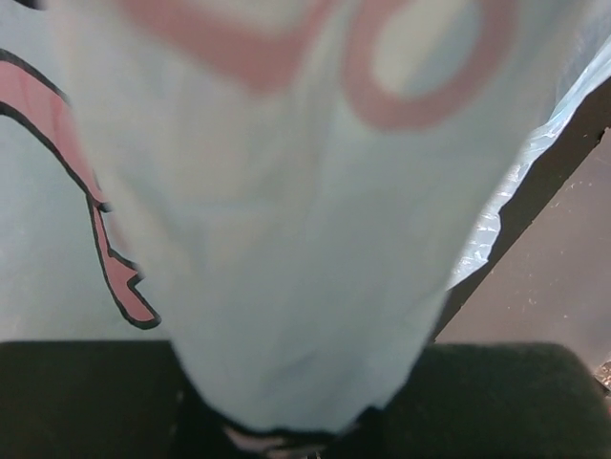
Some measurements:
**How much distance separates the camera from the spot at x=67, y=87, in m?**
The camera is 0.143 metres from the spot at x=67, y=87.

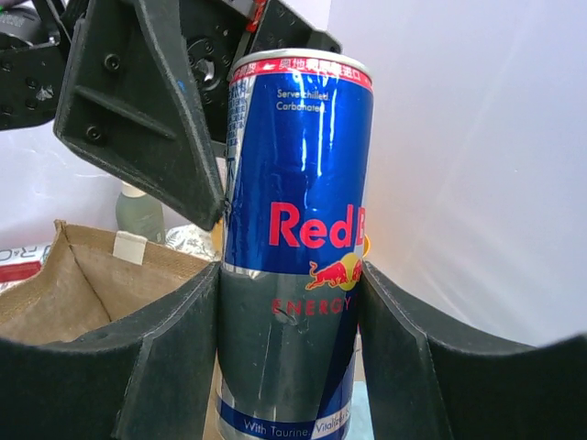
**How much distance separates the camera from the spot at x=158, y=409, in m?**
The camera is 0.075 metres from the spot at x=158, y=409.

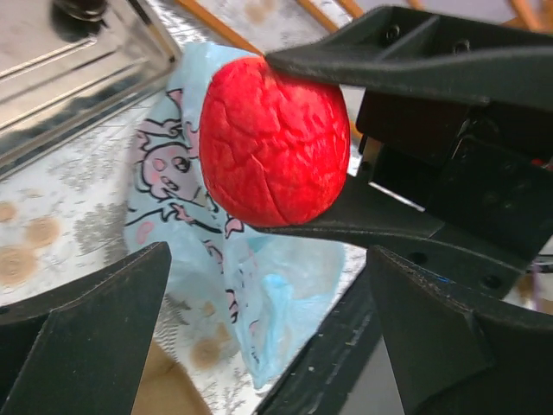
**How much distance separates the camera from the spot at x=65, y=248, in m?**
The camera is 0.362 metres from the spot at x=65, y=248.

